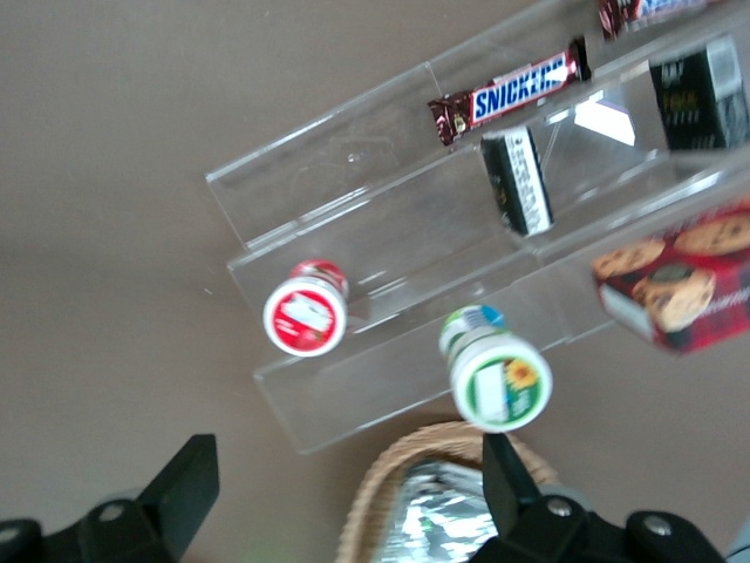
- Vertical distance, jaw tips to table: 0.328 meters
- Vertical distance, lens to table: 0.464 meters
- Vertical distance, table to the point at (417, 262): 0.018 meters
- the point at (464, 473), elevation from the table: 0.065 meters
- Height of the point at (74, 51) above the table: 0.000 meters
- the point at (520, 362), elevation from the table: 0.230 meters
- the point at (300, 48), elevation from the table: 0.000 meters
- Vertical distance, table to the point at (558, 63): 0.050 meters
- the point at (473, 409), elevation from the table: 0.231 meters
